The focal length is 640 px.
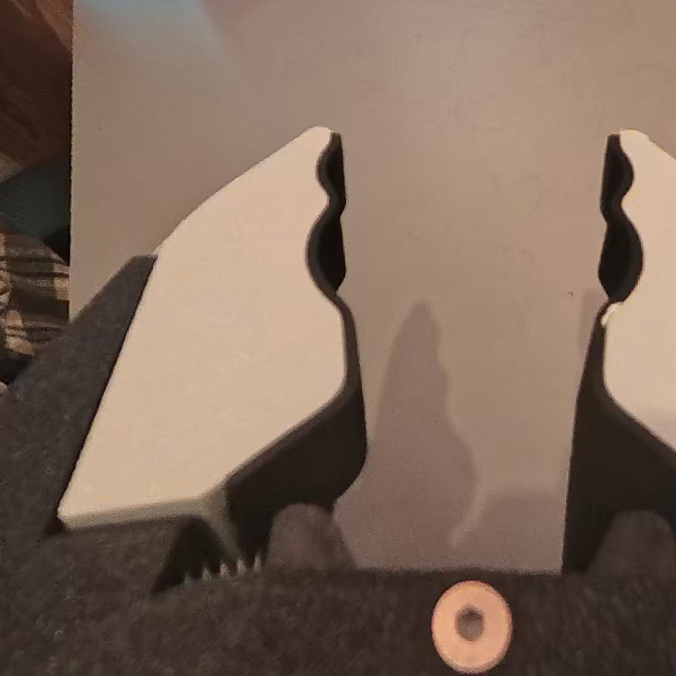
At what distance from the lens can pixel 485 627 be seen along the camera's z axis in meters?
0.06

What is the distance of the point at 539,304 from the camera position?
9.36 inches

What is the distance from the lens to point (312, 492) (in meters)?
0.08

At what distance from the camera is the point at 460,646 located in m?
0.06

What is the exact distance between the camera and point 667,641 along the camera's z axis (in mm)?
51

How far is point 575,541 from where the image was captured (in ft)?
0.67

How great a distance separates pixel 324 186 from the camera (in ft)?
0.36

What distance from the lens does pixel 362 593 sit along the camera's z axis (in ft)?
0.19

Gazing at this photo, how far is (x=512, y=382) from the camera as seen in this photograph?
0.23 m
